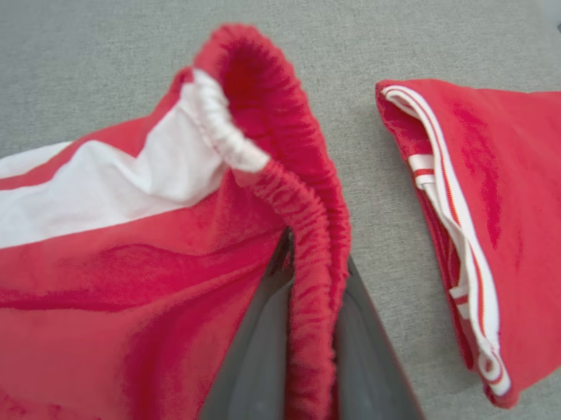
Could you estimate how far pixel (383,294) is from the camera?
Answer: 14.9 centimeters
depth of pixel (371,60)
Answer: 20.0 centimeters
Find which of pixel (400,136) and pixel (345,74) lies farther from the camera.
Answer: pixel (345,74)
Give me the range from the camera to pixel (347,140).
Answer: 17.7 centimeters
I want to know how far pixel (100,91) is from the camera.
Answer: 18.5 centimeters
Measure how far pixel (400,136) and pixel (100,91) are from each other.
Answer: 18.4 centimeters
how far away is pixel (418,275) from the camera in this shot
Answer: 15.3 centimeters
